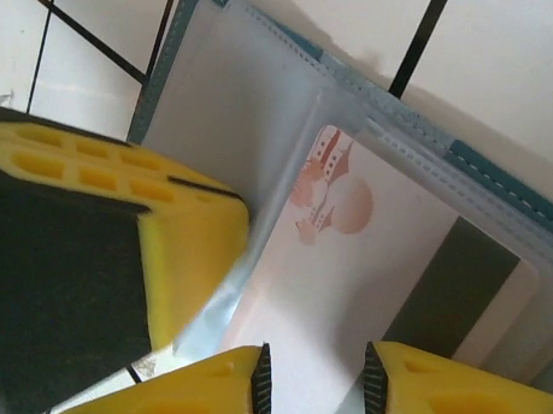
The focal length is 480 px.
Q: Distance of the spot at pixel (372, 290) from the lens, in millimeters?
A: about 97 millimeters
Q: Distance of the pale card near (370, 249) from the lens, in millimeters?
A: about 97 millimeters
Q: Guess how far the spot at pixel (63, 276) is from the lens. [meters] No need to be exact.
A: about 0.10 meters
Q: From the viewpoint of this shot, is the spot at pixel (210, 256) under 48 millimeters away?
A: no
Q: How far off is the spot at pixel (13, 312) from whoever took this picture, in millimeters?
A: about 94 millimeters
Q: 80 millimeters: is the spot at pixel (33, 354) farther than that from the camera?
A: yes
